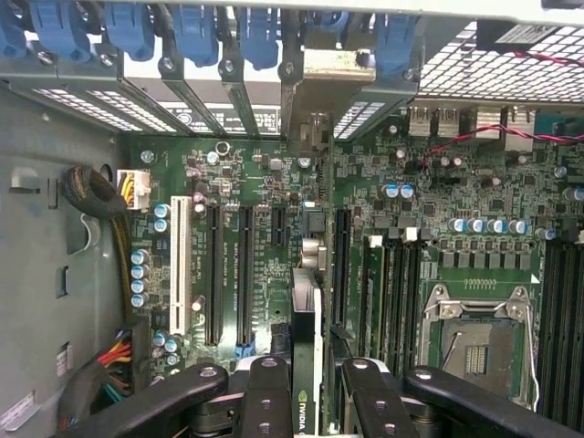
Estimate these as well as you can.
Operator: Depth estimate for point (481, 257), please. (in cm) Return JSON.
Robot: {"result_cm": 23.3}
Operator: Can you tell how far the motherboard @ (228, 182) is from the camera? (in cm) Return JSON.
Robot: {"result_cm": 23.1}
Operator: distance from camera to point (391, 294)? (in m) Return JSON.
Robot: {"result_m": 0.237}
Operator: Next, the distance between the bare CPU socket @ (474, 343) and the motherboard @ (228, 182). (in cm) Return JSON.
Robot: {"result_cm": 19.6}
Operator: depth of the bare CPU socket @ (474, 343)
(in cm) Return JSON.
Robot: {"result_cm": 24.0}
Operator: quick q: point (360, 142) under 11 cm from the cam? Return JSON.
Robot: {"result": false}
